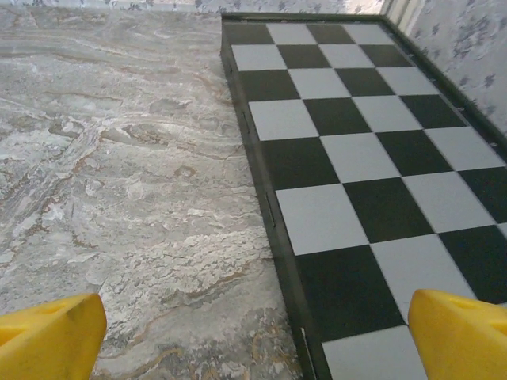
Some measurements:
The left/right gap between the gripper fingers and the chessboard at (356, 158) measures 6 cm to the right.
The depth of the chessboard at (356, 158) is 19 cm.
